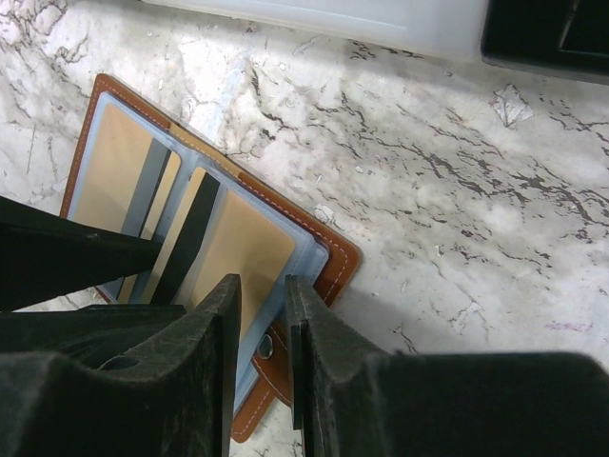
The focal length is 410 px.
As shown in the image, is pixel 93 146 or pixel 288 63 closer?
pixel 288 63

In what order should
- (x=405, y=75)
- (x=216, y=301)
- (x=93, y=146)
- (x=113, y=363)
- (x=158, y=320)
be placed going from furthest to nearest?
(x=93, y=146) > (x=158, y=320) > (x=405, y=75) > (x=216, y=301) > (x=113, y=363)

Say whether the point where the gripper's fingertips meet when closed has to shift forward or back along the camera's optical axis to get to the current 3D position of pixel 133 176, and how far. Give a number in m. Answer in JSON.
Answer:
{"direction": "forward", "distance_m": 0.044}

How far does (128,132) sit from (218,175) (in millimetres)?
58

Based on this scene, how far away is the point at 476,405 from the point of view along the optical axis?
3.2 cm

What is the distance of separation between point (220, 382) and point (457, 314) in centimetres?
8.1

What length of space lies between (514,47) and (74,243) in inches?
6.16

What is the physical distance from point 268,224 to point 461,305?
73 millimetres

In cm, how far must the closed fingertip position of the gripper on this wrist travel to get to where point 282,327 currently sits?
2.4

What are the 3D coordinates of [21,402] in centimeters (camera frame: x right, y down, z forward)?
(-2.2, 1.3, 3.0)

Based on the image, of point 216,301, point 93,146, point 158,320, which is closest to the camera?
point 216,301

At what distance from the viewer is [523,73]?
11.9 centimetres

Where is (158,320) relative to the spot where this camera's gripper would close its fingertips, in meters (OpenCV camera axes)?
(-0.041, 0.016, 0.007)

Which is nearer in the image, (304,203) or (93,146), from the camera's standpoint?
(304,203)

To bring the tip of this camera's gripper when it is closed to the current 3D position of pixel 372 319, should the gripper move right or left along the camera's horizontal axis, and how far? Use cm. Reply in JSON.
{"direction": "right", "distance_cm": 3.9}

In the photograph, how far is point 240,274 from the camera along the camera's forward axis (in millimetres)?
152

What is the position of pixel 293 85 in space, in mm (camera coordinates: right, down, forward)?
(-4, -53, 153)

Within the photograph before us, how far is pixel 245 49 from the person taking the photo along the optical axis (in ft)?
0.53

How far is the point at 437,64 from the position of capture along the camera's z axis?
13.0 cm

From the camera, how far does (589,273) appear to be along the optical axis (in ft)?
0.39

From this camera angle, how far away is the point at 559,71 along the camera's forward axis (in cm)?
9.1

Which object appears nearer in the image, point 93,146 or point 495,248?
point 495,248

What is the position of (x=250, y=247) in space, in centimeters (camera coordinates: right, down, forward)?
(-2.2, 0.7, 16.3)

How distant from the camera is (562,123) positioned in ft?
0.38

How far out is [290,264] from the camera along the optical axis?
0.15 m

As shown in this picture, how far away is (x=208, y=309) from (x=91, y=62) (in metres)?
0.17

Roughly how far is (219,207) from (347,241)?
0.06m
